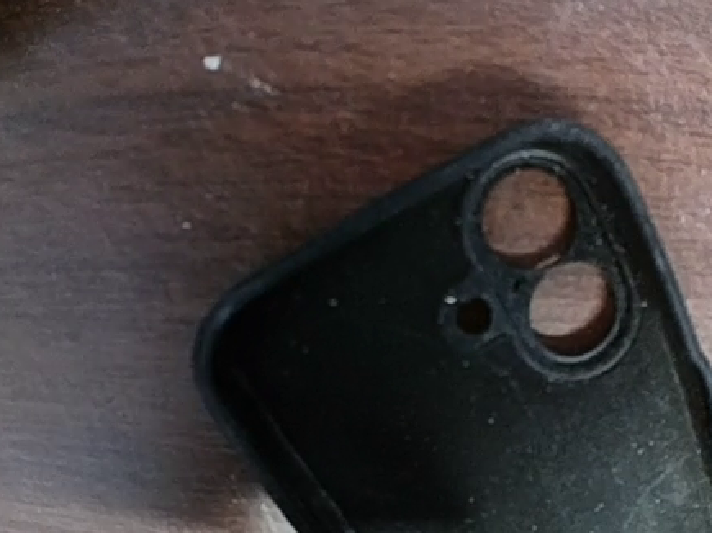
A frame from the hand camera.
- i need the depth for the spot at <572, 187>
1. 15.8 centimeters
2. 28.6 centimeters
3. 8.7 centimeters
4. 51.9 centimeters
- 3
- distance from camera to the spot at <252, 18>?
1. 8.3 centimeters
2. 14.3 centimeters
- 1
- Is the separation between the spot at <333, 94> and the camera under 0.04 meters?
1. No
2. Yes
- 1
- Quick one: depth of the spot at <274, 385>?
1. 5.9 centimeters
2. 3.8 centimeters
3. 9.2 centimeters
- 3
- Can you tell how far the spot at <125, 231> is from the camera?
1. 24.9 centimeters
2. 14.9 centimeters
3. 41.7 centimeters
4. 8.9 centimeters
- 4
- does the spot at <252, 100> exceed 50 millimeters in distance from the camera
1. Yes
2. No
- 1
